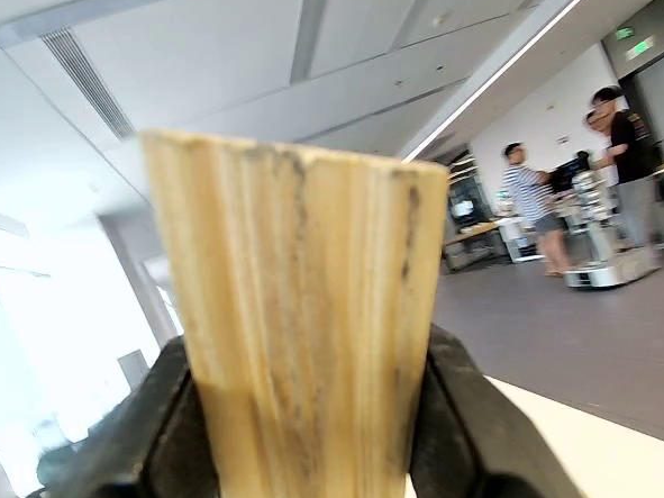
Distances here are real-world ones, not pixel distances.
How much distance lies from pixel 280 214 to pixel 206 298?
0.02 meters

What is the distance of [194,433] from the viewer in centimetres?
6.1

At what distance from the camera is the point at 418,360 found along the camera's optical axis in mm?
64

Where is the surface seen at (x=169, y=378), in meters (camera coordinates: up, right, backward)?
(-0.025, -0.031, -0.062)

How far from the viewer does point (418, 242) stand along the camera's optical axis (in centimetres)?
6.0

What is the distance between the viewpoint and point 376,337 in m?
0.06

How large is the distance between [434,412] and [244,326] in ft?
0.13

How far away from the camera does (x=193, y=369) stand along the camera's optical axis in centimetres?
6.1

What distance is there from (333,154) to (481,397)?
1.94 inches

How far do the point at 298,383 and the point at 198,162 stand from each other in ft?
0.14

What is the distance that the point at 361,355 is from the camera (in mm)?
61

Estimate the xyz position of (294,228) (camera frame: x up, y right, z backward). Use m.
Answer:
(0.003, -0.006, -0.058)

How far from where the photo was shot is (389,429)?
0.07m

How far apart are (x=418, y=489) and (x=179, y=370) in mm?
55

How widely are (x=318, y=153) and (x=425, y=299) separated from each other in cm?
3.2

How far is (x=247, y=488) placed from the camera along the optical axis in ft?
0.22

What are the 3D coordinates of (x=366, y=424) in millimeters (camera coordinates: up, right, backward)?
(-34, 7, -64)

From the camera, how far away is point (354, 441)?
6.4 cm
